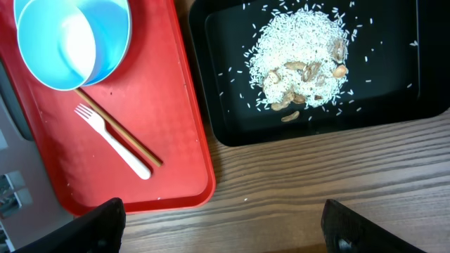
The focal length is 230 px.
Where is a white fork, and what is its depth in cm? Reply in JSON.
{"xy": [94, 119], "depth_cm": 36.2}
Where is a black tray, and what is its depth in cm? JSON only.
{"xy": [402, 64], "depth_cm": 27.4}
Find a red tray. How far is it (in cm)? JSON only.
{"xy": [145, 94], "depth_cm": 34.3}
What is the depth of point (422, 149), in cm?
29.3
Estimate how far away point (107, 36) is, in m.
0.320
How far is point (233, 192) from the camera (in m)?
0.356
